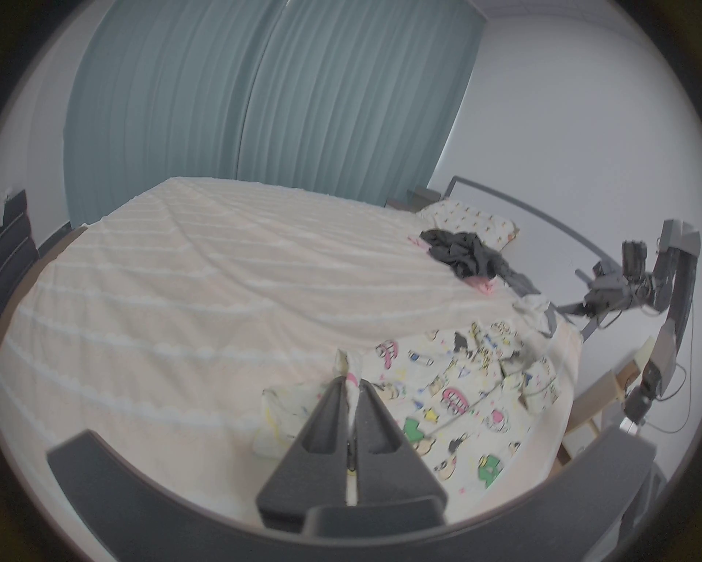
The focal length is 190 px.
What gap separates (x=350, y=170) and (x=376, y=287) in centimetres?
134.1

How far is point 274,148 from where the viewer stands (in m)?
1.092

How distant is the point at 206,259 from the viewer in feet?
0.966

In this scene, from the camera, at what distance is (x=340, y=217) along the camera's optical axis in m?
0.767

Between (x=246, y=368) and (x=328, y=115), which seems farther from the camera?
(x=328, y=115)

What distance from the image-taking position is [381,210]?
118.2 cm

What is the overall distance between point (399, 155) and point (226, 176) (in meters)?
1.405

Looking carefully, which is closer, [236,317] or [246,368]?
[246,368]

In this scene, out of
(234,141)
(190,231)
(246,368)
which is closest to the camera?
(246,368)

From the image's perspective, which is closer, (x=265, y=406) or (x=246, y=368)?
(x=265, y=406)

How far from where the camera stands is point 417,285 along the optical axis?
0.471 meters

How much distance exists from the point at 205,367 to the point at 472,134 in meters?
2.101

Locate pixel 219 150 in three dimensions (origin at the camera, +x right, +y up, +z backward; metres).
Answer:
(-0.876, 0.871, -0.948)

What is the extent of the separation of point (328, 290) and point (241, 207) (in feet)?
1.581

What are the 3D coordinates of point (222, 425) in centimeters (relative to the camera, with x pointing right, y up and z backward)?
(-11.9, -13.4, -12.8)

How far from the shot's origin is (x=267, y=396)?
16.7 cm

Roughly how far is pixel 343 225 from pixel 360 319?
47.7 centimetres

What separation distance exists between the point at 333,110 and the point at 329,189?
60.4 cm

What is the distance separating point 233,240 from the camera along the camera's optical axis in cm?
39.1

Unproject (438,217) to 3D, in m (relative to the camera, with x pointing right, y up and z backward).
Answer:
(0.639, 0.459, -1.253)

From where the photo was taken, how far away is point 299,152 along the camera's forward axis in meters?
1.171

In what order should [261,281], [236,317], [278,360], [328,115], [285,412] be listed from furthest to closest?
[328,115], [261,281], [236,317], [278,360], [285,412]

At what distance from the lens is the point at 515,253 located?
985 millimetres
